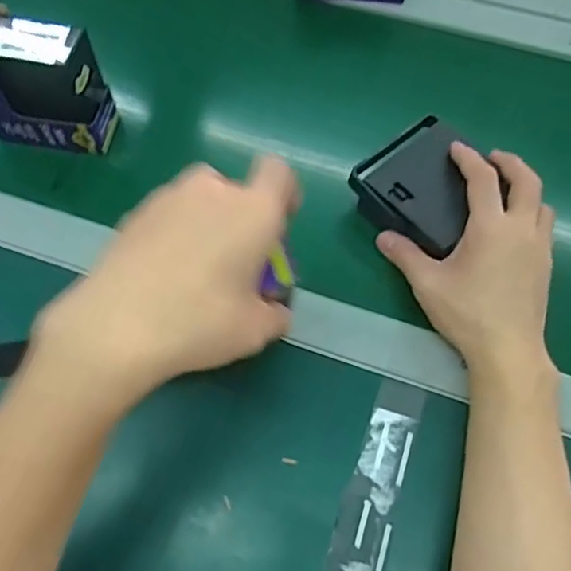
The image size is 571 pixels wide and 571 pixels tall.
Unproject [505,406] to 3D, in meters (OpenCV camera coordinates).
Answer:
(0.128, 0.071, 0.361)

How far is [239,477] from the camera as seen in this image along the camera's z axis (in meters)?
0.457

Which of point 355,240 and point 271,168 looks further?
point 355,240

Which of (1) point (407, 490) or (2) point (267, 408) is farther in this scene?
(2) point (267, 408)

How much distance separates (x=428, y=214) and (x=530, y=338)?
113mm

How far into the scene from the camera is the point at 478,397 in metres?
0.382

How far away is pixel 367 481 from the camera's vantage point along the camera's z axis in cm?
39.4

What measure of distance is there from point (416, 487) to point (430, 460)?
0.065ft

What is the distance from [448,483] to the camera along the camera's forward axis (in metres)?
0.391

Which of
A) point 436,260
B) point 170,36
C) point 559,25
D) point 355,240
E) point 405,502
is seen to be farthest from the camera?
point 170,36

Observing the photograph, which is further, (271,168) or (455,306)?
(455,306)

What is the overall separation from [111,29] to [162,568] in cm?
102.6

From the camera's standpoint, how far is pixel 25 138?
1.678 feet

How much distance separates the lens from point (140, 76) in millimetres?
1223

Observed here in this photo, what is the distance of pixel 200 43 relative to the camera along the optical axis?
3.903ft

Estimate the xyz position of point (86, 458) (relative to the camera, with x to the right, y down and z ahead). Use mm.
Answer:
(-82, 71, 250)

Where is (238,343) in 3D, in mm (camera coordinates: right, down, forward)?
(-21, 26, 278)

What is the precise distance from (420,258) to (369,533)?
0.188 metres

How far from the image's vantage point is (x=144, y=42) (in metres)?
1.181

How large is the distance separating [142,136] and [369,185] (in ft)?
3.102

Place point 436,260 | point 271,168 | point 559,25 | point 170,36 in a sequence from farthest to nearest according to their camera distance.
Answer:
point 170,36 > point 559,25 > point 436,260 > point 271,168

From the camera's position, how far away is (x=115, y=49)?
1178 mm

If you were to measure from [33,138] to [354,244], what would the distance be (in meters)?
0.283
